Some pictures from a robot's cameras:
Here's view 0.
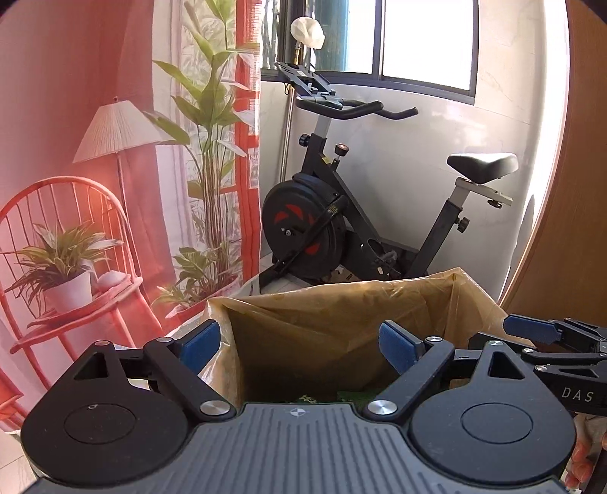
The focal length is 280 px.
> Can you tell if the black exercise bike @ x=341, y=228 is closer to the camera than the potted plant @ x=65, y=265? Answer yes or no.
no
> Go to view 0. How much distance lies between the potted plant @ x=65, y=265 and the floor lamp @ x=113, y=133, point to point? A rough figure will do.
around 13 in
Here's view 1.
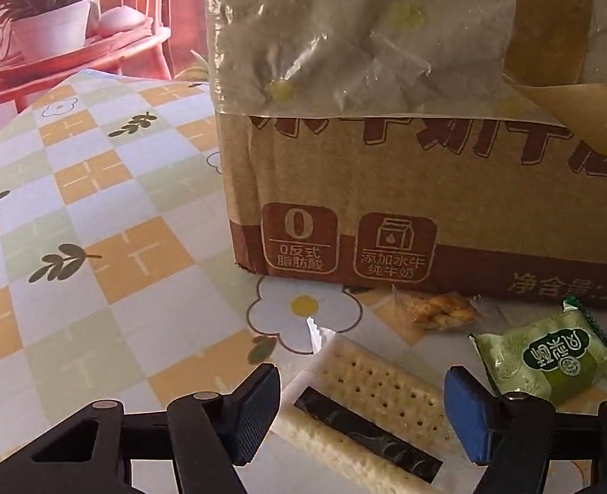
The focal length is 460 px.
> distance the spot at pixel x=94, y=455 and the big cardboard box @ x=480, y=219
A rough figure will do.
around 7 in
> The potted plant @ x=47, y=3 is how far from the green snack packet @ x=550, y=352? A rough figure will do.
around 31 in
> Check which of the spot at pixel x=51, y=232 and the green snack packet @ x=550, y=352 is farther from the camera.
the spot at pixel x=51, y=232
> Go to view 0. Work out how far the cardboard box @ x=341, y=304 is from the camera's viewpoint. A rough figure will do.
around 11 in
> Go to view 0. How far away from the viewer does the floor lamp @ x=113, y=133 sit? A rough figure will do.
around 20 in
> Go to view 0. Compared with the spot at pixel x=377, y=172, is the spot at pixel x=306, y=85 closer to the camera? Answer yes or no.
yes
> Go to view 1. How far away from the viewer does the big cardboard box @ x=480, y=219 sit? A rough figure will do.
around 8 in
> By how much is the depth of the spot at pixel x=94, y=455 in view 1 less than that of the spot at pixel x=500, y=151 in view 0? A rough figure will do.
29 in
